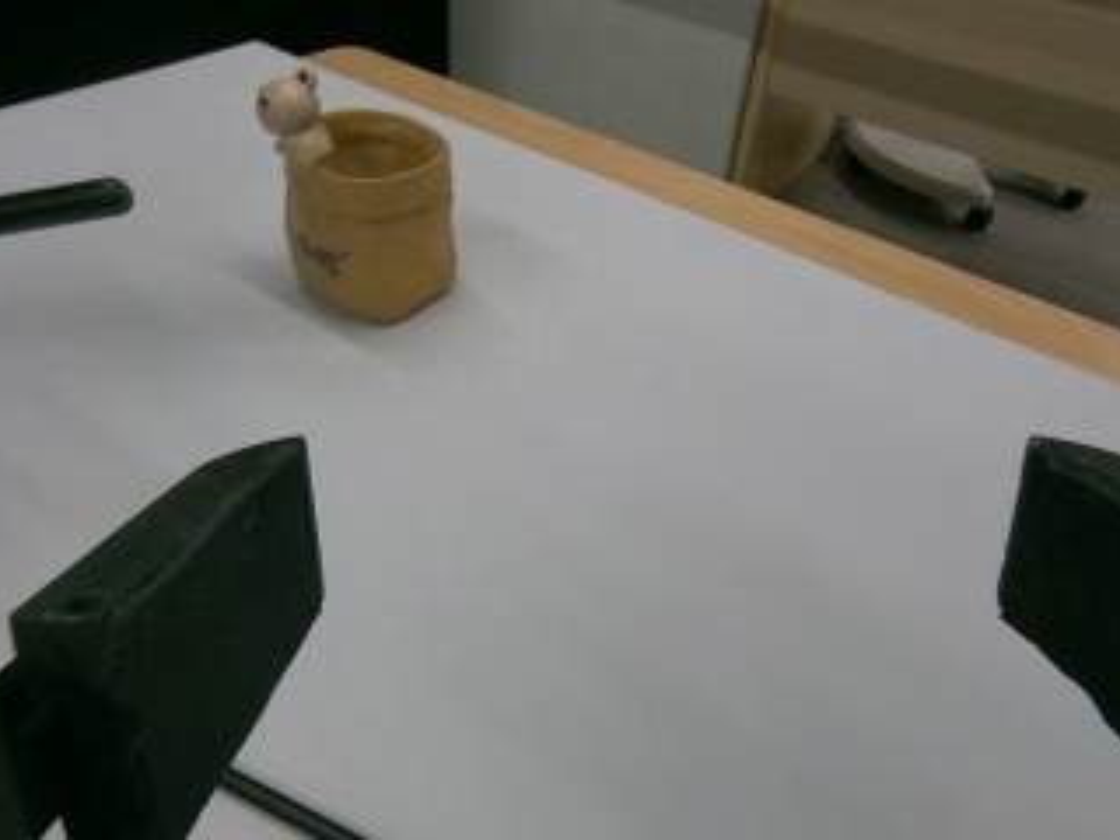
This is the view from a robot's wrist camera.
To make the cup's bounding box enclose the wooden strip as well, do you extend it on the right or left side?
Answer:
Right
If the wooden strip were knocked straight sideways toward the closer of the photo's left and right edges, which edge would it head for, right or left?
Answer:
Right
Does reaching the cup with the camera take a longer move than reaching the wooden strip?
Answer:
No
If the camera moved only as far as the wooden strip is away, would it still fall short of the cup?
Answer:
No
